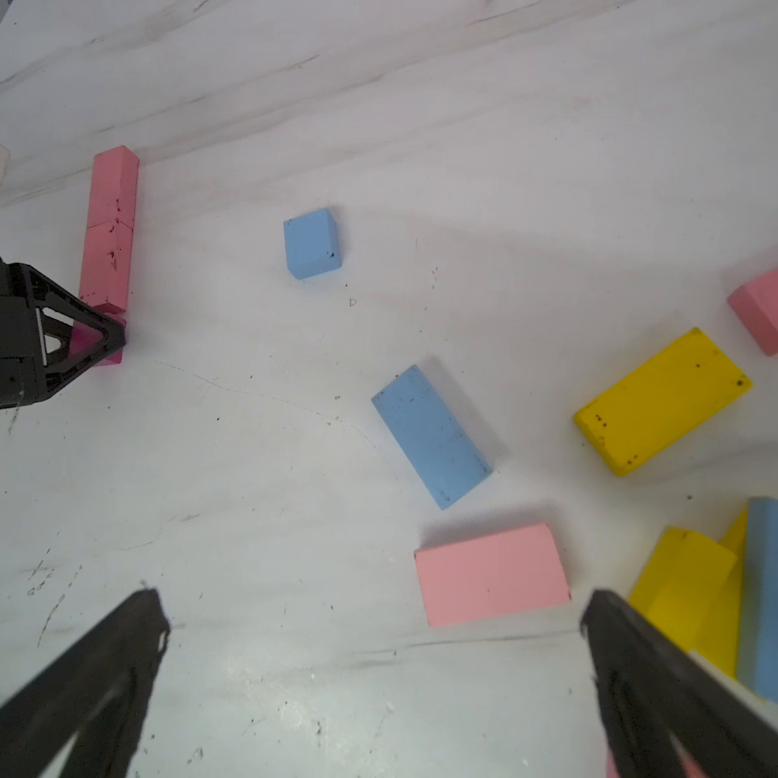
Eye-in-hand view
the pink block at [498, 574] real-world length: 2.4 inches
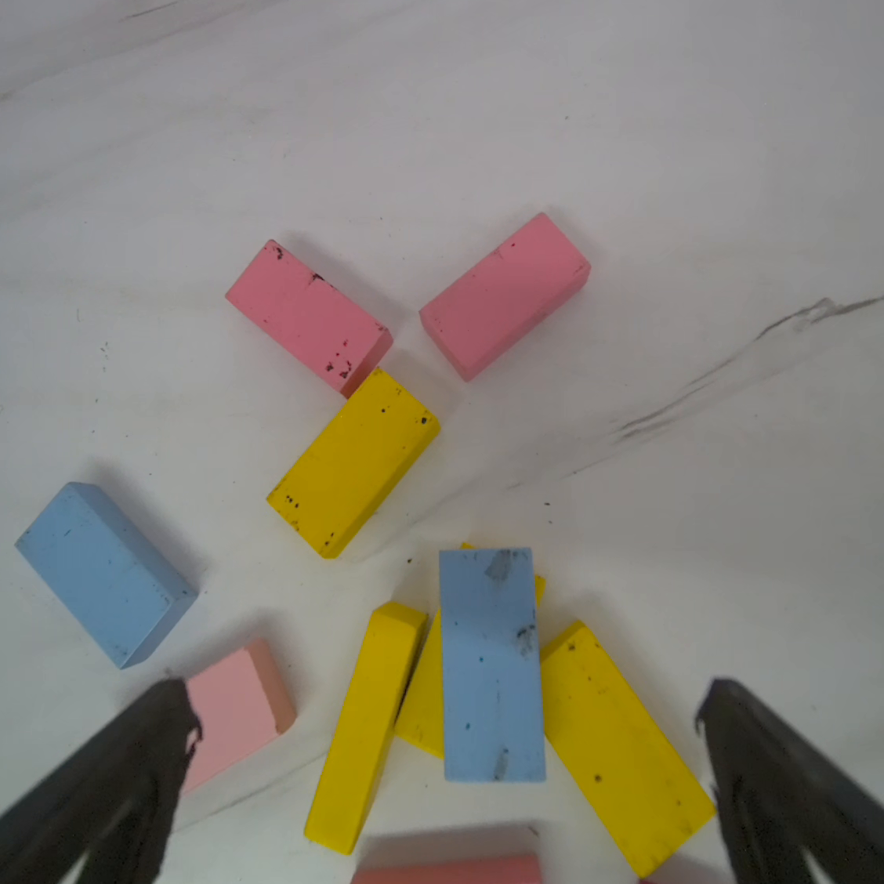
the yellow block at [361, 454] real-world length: 2.4 inches
